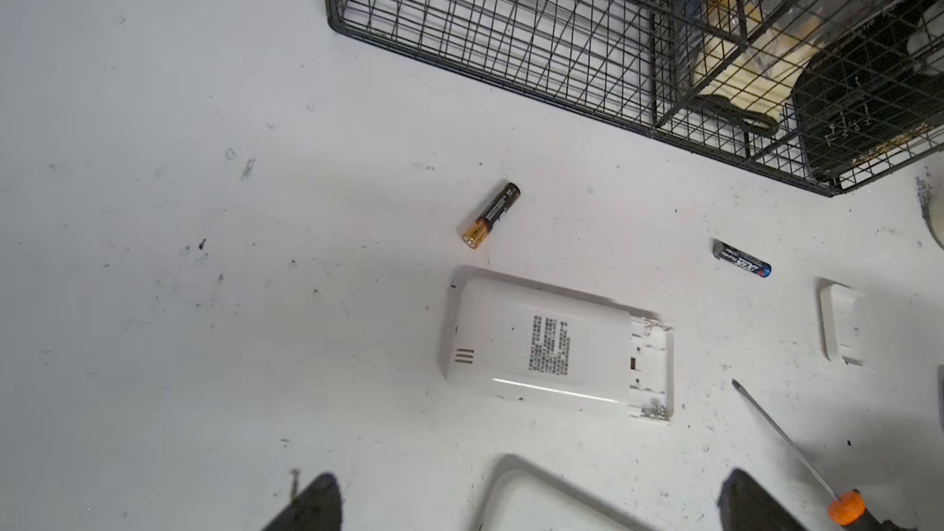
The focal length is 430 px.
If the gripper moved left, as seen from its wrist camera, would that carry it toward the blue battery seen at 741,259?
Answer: No.
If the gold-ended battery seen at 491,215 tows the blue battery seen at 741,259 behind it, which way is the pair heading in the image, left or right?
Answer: Left.
